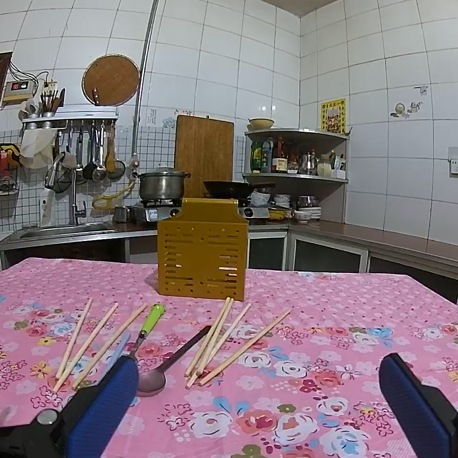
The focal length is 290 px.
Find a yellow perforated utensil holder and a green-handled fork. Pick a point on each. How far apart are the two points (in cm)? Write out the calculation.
Yellow perforated utensil holder: pixel (202, 261), depth ≈ 48.1 cm
Green-handled fork: pixel (148, 324), depth ≈ 36.8 cm
Gap in the image plane ≈ 10.3 cm
Depth gap = 48.1 - 36.8 = 11.3 cm
Distance = √(gap in the image plane² + depth gap²) = √(10.3² + 11.3²) = 15.3 cm
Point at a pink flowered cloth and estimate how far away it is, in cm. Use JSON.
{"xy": [351, 366], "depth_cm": 31.0}
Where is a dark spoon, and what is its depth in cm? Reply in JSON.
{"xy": [171, 362], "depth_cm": 29.3}
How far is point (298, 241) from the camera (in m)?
1.636
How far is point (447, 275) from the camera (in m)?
0.947
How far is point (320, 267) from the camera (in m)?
1.538
